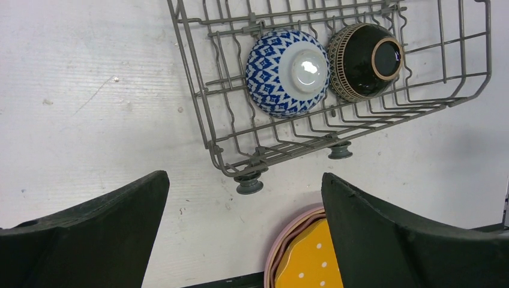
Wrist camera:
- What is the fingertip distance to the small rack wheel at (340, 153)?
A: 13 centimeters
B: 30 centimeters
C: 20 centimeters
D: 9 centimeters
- C
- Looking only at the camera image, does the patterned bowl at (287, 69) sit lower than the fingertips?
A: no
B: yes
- A
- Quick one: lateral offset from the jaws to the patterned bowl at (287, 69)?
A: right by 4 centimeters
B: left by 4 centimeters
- A
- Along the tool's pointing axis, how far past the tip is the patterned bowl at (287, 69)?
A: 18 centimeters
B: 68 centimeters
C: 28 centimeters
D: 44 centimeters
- A
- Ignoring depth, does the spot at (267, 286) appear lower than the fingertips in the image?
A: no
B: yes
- B
